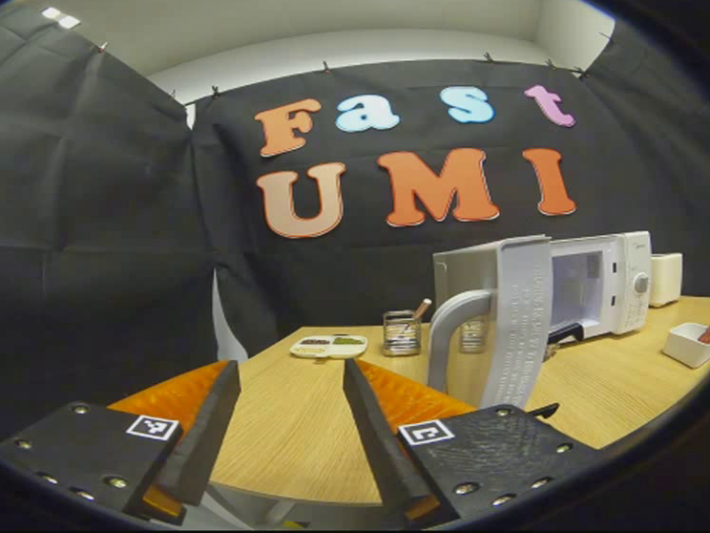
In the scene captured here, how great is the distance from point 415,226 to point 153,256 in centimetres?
89.1

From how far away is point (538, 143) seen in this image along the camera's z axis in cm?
84.7

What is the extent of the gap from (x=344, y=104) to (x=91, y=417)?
1.287m

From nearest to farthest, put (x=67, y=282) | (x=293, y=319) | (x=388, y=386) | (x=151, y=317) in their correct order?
(x=388, y=386) → (x=67, y=282) → (x=151, y=317) → (x=293, y=319)

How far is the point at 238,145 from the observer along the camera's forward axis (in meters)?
1.096

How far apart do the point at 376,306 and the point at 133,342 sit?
31.25 inches

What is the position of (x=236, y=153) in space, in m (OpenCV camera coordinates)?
(-0.481, -0.537, 1.116)

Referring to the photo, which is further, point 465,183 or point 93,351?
point 465,183

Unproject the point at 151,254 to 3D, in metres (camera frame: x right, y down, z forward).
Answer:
(-0.669, -0.034, 0.845)

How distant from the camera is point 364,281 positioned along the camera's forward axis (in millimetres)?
1027

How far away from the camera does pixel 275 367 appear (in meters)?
0.597

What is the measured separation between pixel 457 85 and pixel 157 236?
1365 millimetres

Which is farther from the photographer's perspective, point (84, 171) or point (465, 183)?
point (465, 183)

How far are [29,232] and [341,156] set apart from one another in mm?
1039

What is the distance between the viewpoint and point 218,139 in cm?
111.7

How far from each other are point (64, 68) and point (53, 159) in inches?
14.94

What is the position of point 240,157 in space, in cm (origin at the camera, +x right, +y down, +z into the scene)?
(-45.4, -50.9, 110.6)

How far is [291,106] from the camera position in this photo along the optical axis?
42.71 inches

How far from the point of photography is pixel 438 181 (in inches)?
38.68

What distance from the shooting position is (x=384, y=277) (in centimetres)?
101.5

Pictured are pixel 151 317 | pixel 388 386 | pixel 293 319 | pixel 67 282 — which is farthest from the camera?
pixel 293 319

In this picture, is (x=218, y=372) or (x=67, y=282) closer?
(x=218, y=372)

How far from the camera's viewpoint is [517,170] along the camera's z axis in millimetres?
876
